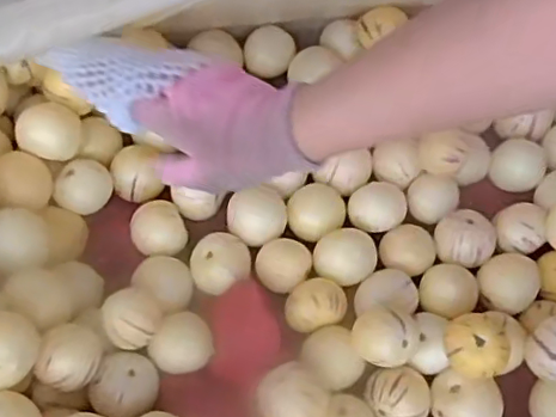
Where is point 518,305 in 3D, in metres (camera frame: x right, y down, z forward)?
(0.197, 0.079, 0.548)

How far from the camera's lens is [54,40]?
44.5cm

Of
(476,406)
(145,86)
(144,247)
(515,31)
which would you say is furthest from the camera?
(144,247)

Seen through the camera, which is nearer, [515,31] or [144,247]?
[515,31]

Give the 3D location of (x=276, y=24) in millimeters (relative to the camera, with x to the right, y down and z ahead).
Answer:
(-1, -175, 650)

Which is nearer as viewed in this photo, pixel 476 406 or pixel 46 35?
pixel 46 35

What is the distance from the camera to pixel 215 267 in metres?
0.540

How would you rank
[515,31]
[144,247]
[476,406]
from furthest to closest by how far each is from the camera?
[144,247] → [476,406] → [515,31]

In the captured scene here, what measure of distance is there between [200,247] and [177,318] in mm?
65

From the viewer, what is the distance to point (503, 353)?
48.4cm

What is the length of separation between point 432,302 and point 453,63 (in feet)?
0.834

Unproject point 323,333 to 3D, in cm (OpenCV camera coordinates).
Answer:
(3.6, 9.9, 52.9)

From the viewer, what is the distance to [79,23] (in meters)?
0.441

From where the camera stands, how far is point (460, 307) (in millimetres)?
532

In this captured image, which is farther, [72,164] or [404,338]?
[72,164]

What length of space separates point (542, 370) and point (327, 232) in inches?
7.89

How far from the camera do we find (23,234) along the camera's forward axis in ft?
1.657

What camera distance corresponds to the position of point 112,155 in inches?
22.78

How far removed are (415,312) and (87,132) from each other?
0.311m

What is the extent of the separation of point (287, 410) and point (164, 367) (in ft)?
0.323

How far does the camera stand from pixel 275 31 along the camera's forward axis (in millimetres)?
643

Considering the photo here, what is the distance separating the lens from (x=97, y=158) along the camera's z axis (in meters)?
0.575

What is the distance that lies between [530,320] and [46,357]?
373mm
